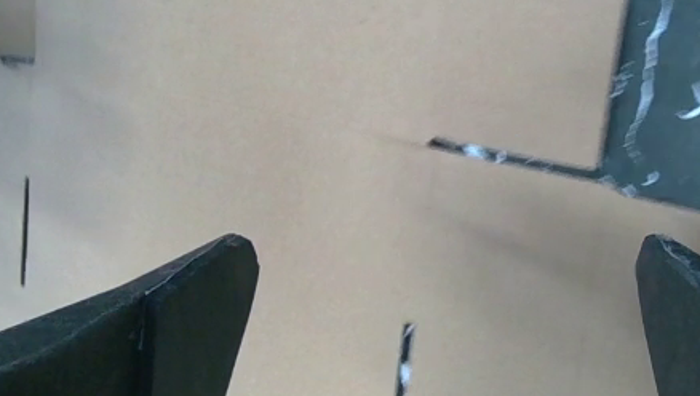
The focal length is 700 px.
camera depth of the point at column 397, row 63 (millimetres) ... 235
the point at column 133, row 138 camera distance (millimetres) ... 338
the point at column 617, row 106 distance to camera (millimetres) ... 185
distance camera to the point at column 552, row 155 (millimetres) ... 199
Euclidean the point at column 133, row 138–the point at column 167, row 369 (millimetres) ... 240
